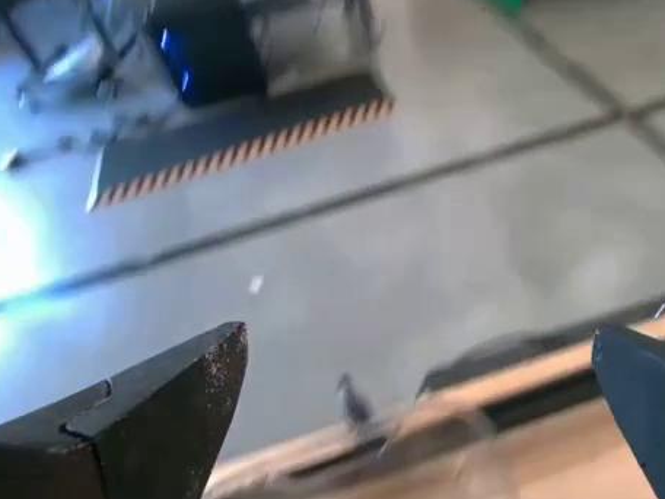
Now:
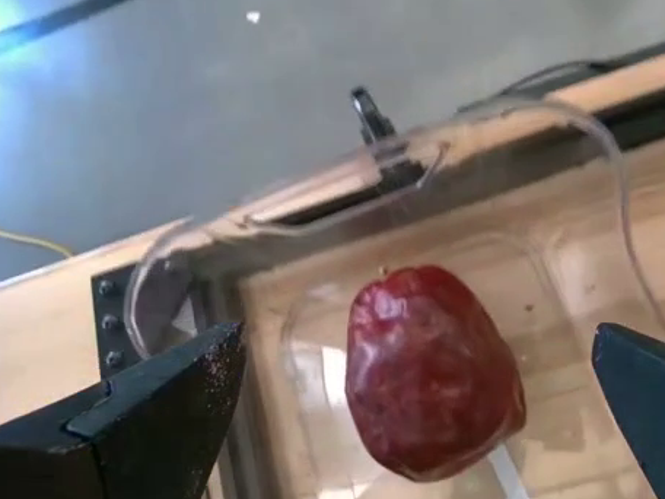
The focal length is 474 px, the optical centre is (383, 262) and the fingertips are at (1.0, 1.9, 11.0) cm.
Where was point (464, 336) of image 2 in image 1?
out of view
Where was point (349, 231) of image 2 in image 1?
[331, 486]
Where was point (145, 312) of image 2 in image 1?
out of view
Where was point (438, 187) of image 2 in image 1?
[394, 452]
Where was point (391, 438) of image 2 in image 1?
out of view
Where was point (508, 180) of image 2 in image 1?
[435, 449]
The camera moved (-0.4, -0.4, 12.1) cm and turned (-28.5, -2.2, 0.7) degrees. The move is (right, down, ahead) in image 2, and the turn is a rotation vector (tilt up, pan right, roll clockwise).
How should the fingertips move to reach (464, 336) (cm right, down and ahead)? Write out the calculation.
Match in image 1: out of view, so can't triangulate
Depth by eye: about 18.3 cm
Right of the camera = (x - centre x) * depth / focal length = (464 - 383) * 18.3 / 474 = 3.1 cm
Down from the camera = (y - centre y) * depth / focal length = (336 - 262) * 18.3 / 474 = 2.9 cm
Offset = (right, down, depth) - fingertips = (3.1, 2.9, 18.3) - (1.0, 1.9, 11.0) = (2.1, 1.0, 7.3) cm
Between the fingers? no
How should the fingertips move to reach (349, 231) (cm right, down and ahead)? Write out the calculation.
Match in image 1: (331, 486)
Lens distortion: small
With the camera's turn undone = (331, 486) rotated by (28.5, 2.2, -0.7) degrees = (355, 236)
Shift in x = 355 - 349 = 6 px, too small to triangulate
Depth by eye: about 26.0 cm
Right of the camera = (x - centre x) * depth / focal length = (349 - 383) * 26.0 / 474 = -1.9 cm
Down from the camera = (y - centre y) * depth / focal length = (231 - 262) * 26.0 / 474 = -1.7 cm
Offset = (right, down, depth) - fingertips = (-1.9, -1.7, 26.0) - (1.0, 1.9, 11.0) = (-2.9, -3.6, 15.0) cm
Between the fingers? no
